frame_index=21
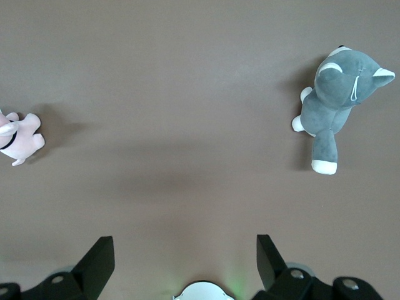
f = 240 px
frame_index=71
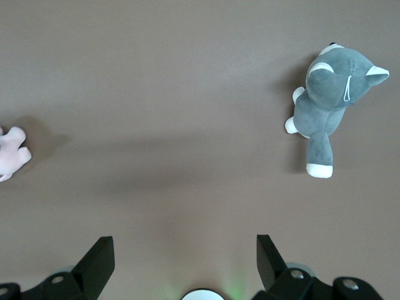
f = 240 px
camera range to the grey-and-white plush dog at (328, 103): 47.0 centimetres.
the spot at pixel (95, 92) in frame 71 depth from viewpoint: 59.8 centimetres.
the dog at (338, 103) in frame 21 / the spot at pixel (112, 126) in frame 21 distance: 53.8 centimetres.
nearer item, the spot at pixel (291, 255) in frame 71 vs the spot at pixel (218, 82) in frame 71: The spot at pixel (218, 82) in frame 71.
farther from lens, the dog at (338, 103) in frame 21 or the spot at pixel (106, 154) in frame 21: The spot at pixel (106, 154) in frame 21.
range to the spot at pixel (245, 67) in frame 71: 57.4 centimetres.
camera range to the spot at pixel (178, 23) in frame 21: 58.4 centimetres.
